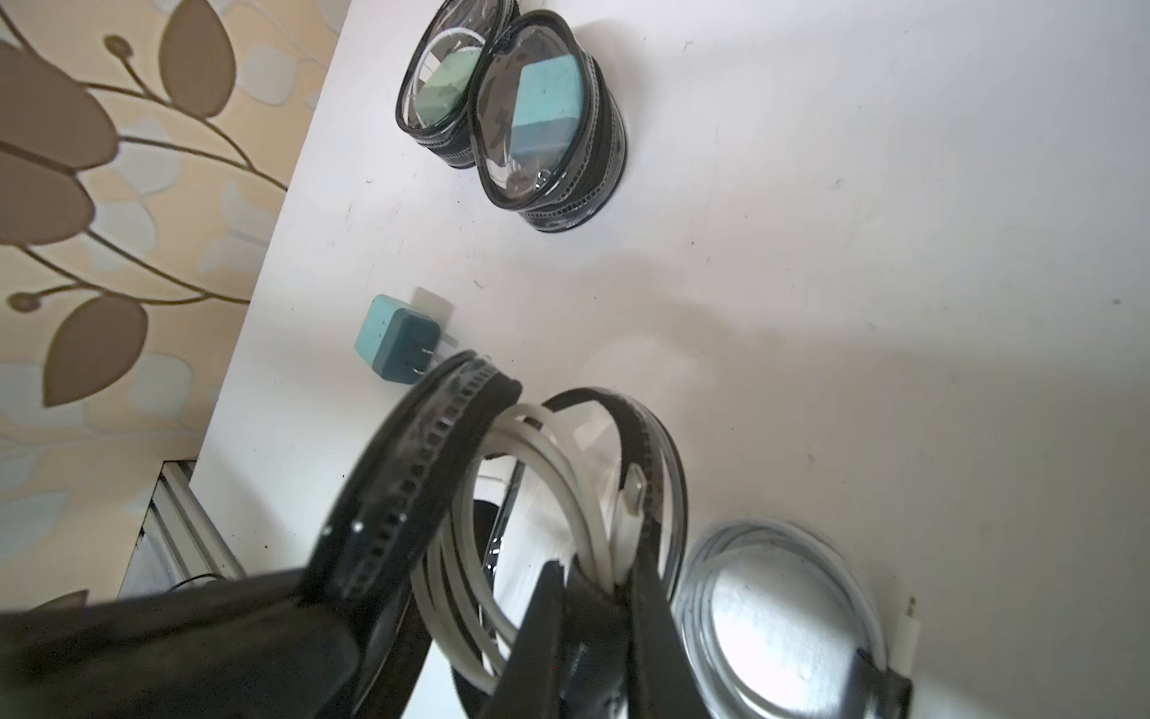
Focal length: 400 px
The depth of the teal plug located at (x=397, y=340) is 23.8 centimetres.
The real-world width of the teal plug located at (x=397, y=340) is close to 4.8 centimetres.
